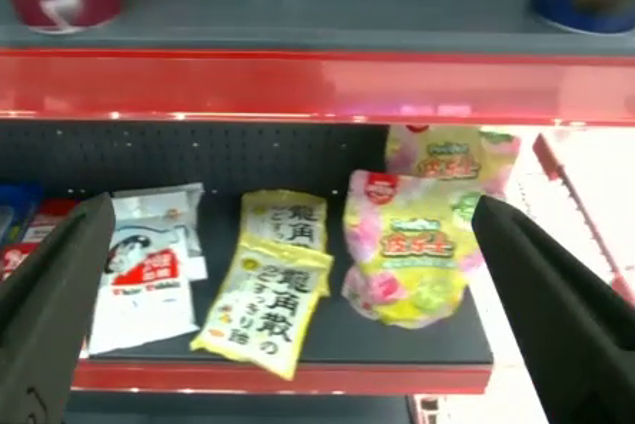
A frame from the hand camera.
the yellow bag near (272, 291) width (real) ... 4.8 in.
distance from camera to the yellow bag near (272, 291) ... 24.8 in.
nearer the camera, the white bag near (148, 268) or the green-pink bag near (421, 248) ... The green-pink bag.
